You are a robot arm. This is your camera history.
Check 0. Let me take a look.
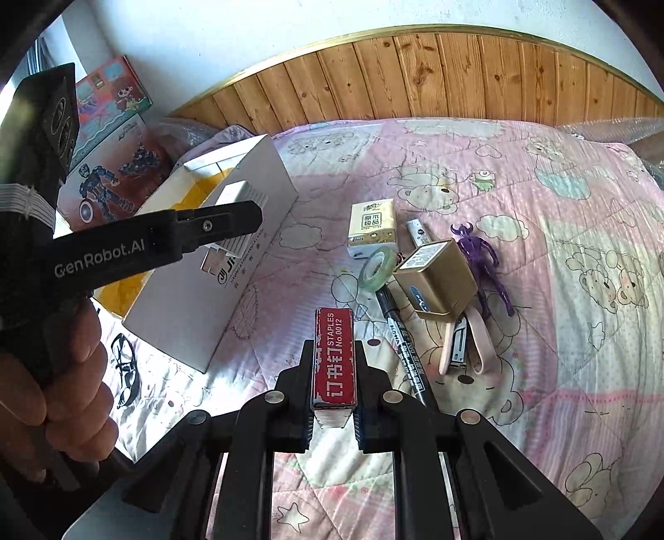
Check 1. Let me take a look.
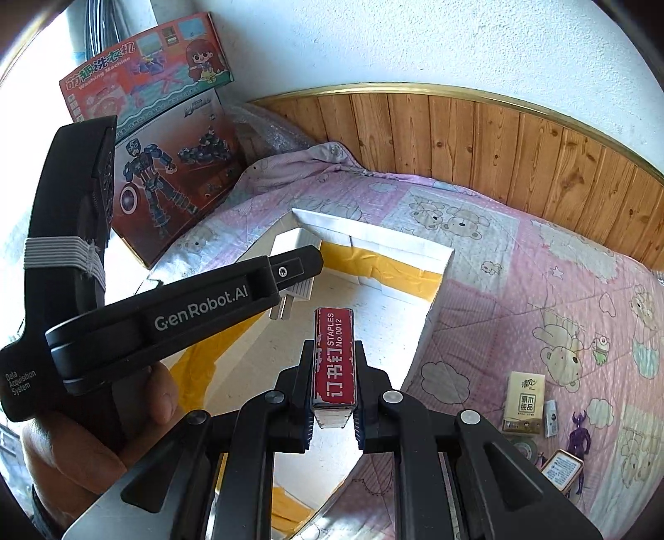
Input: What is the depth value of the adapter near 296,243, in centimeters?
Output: Roughly 15.7 cm
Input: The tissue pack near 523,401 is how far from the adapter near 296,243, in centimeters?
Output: Roughly 28.8 cm
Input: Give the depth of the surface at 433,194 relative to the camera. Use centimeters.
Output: Roughly 49.8 cm
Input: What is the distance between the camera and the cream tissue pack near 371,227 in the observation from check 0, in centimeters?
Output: Roughly 27.3 cm
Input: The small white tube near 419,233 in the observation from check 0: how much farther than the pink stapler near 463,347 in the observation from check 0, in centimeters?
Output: Roughly 9.2 cm
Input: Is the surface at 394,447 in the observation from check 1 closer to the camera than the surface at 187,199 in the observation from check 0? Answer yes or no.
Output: Yes
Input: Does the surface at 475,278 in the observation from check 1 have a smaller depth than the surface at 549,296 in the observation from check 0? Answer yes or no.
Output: No
